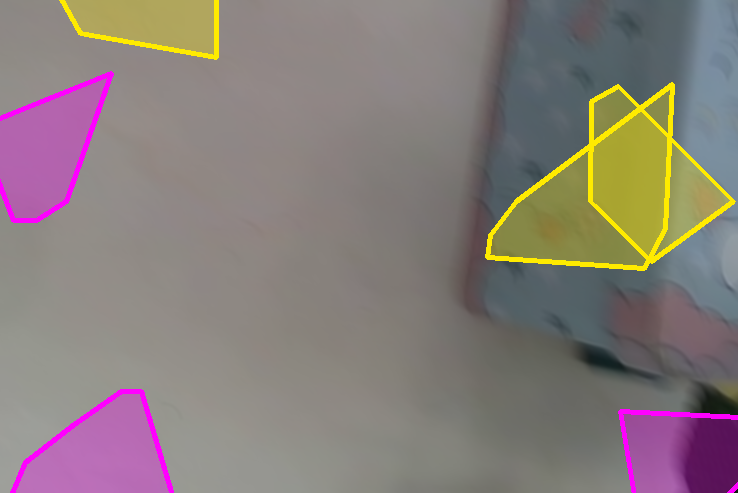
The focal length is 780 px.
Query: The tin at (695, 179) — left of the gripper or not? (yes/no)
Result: No.
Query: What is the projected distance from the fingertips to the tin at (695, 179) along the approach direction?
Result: ~11.8 centimetres.
